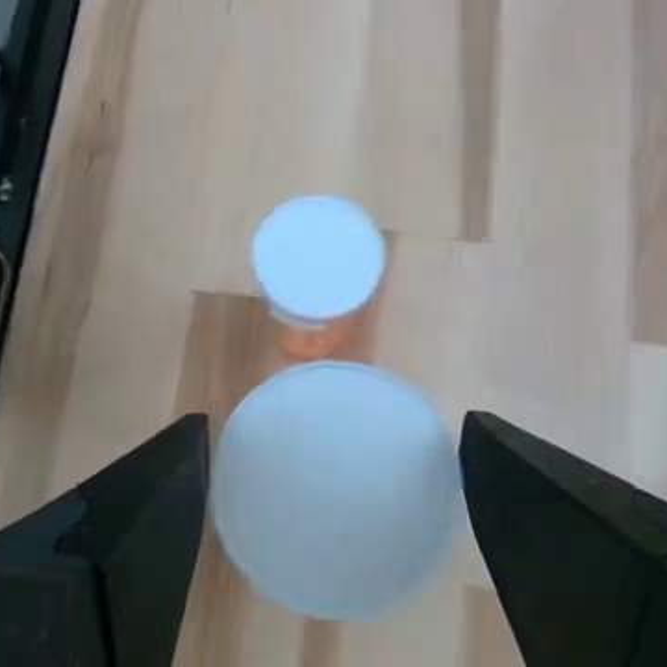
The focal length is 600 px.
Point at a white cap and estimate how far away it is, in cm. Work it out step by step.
Pixel: (338, 465)
Endpoints: (336, 362), (336, 617)
Size in pixels = 617 - 362 = 255 px
Real size: about 4.4 cm
Distance from the camera = focal length * real size / size in pixels = 600 * 4.4 / 255 = 10.4 cm
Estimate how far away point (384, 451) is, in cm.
10.7
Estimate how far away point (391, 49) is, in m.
0.20
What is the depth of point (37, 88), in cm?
19.7
